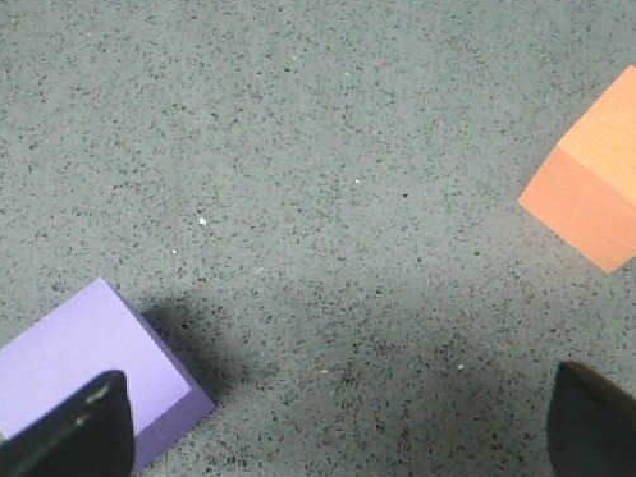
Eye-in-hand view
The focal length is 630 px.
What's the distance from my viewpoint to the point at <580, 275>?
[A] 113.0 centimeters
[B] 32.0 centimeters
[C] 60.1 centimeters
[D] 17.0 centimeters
[B] 32.0 centimeters

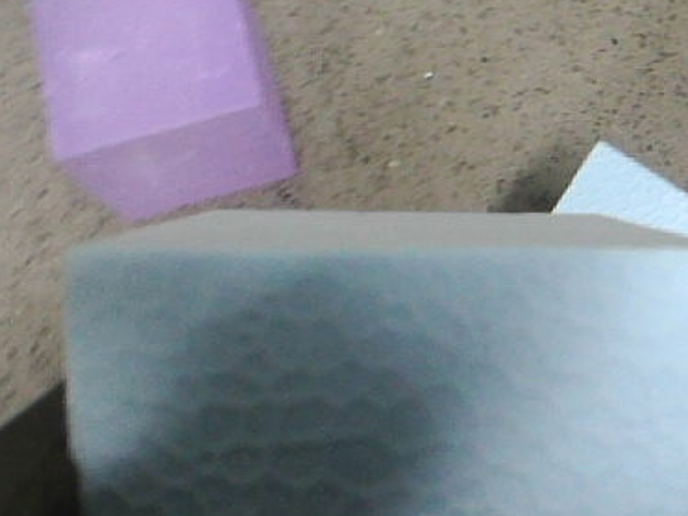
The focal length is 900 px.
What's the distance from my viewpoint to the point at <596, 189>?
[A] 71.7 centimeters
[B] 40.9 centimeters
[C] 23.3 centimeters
[C] 23.3 centimeters

